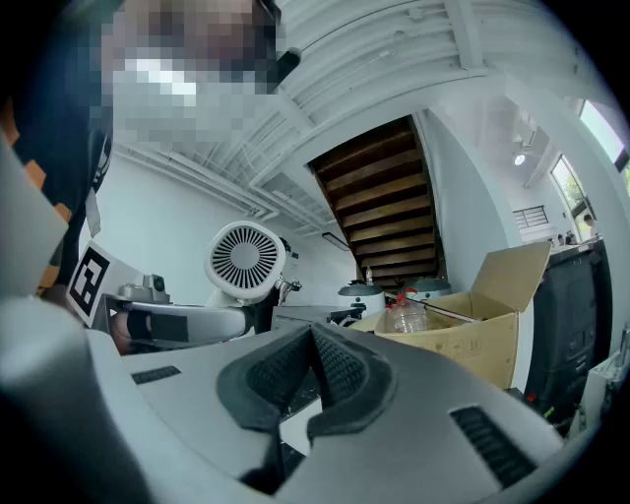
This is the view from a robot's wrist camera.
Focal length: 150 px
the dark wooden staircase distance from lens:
1.82 m.
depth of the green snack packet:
No green snack packet in this image.
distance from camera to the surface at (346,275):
4.35 m.
